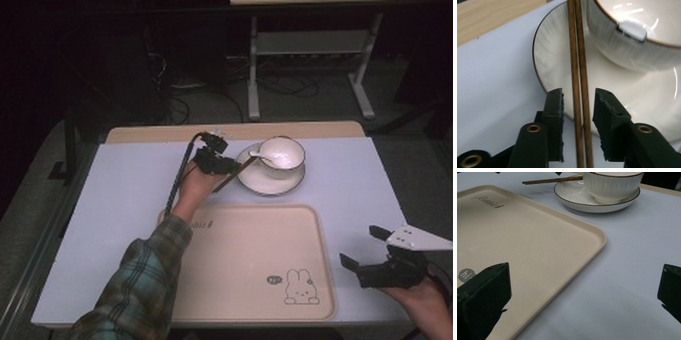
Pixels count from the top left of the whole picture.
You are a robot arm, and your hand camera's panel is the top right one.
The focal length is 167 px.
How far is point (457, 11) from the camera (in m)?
0.235
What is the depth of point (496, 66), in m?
0.178
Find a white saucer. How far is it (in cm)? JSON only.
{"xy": [555, 58], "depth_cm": 17.8}
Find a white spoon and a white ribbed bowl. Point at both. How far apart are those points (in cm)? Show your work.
White spoon: at (632, 31), depth ≈ 9.0 cm
White ribbed bowl: at (666, 23), depth ≈ 17.1 cm
Offset across the image ≈ 7.9 cm
Depth offset = 17.1 − 9.0 = 8.1 cm
Straight-line distance = √(offset across the image² + depth offset²) = √(7.9² + 8.1²) = 11.3 cm
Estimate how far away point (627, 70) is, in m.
0.189
